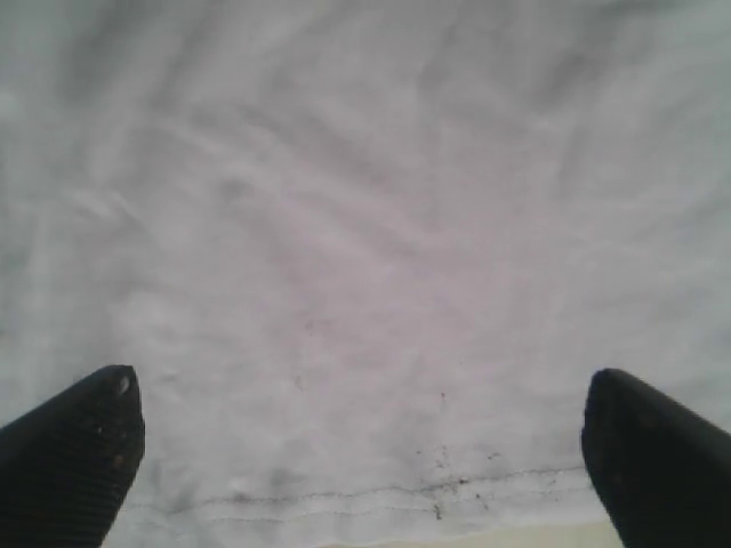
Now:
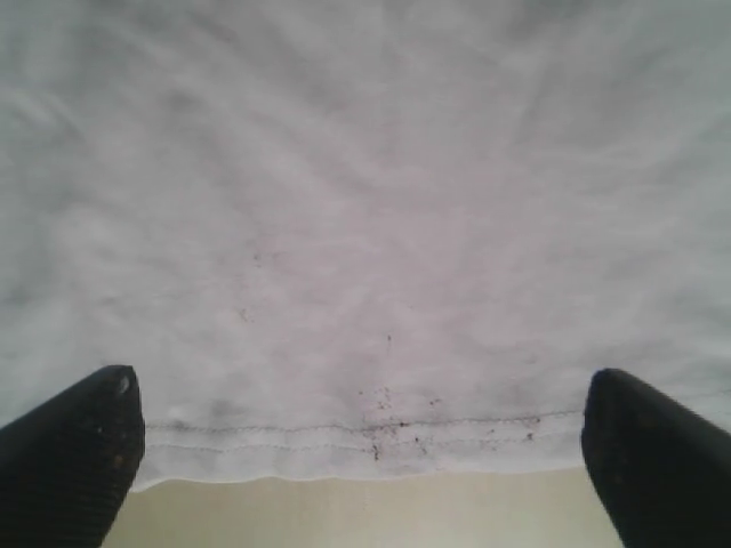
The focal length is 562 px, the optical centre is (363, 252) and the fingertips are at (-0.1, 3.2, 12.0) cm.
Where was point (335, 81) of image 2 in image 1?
[375, 158]
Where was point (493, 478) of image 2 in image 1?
[559, 530]
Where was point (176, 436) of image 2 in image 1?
[237, 509]
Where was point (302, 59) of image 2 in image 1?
[344, 141]
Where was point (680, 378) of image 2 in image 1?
out of view
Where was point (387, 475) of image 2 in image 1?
[450, 534]
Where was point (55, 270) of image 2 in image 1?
[116, 353]
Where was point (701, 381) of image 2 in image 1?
out of view
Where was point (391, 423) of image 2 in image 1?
[451, 481]
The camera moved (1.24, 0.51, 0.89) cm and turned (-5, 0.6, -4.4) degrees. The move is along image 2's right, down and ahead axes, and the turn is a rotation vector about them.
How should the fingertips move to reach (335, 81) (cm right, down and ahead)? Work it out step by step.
Match in image 1: (375, 158)
Lens distortion: small
Corrected for the turn = (375, 158) rotated by (5, -0.6, 4.4) degrees = (378, 108)
Disparity in x = 378 - 335 = 43 px
Pixels from centre = 378 - 363 = 15 px
Depth = (focal length * move right - pixels from centre * move ahead) / disparity = (562 * 1.24 - 15 * 0.89) / 43 = (696.88 - 13.35) / 43 = 683.53 / 43 = 15.9 cm
Right of the camera = (x - centre x) * depth / focal length = (335 - 363) * 15.9 / 562 = -0.8 cm
Down from the camera = (y - centre y) * depth / focal length = (81 - 252) * 15.9 / 562 = -4.8 cm
Offset = (right, down, depth) - fingertips = (-0.8, -4.8, 15.9) - (-0.1, 3.2, 12.0) = (-0.7, -8.0, 3.9) cm
Would closing now pinch that exact spot? no
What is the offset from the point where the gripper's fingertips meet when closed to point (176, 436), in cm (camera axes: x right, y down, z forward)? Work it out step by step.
Match in image 1: (237, 509)
Lens distortion: small
Corrected for the turn = (237, 509) rotated by (5, -0.6, 4.4) degrees = (218, 442)
Disparity in x = 218 - 176 = 42 px
Pixels from centre = 218 - 363 = -145 px
Depth = (focal length * move right - pixels from centre * move ahead) / disparity = (562 * 1.24 - (-145) * 0.89) / 42 = (696.88 - (-129.05)) / 42 = 825.93 / 42 = 19.7 cm
Right of the camera = (x - centre x) * depth / focal length = (176 - 363) * 19.7 / 562 = -6.6 cm
Down from the camera = (y - centre y) * depth / focal length = (436 - 252) * 19.7 / 562 = 6.4 cm
Offset = (right, down, depth) - fingertips = (-6.6, 6.4, 19.7) - (-0.1, 3.2, 12.0) = (-6.5, 3.2, 7.7) cm
Would closing now pinch that exact spot? no
